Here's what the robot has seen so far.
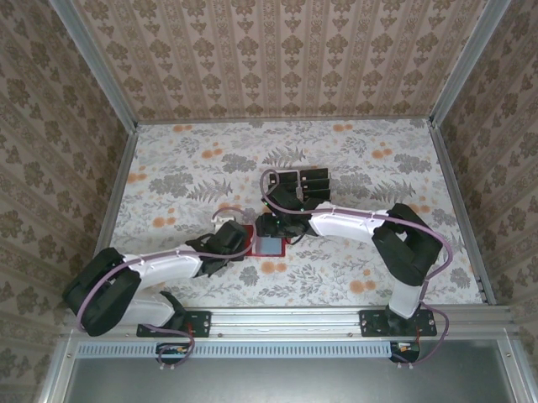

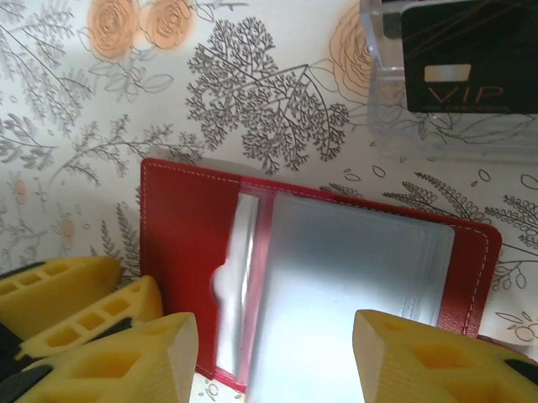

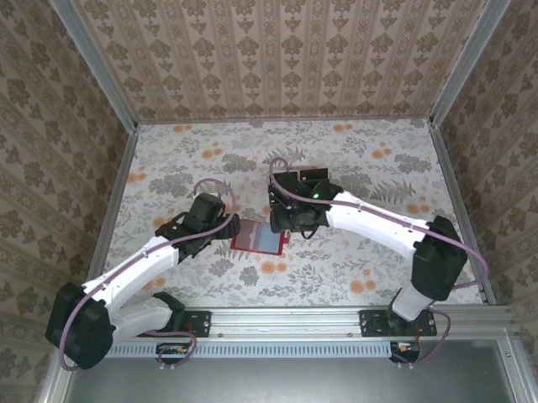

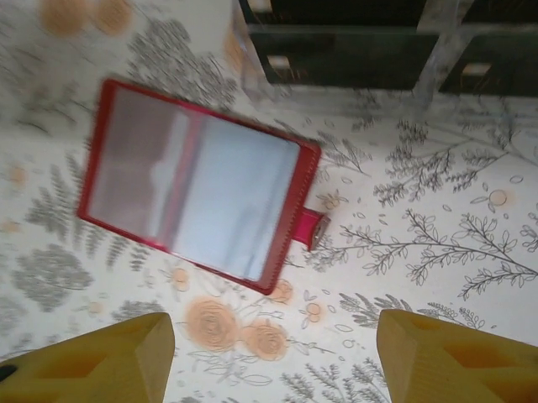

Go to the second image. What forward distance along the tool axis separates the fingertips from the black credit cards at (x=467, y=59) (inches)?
0.7 in from the fingertips.
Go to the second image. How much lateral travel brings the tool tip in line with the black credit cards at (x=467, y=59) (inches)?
It's 1.9 in to the right.
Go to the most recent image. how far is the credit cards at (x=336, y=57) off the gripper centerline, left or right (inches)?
1.3 in to the right, roughly.
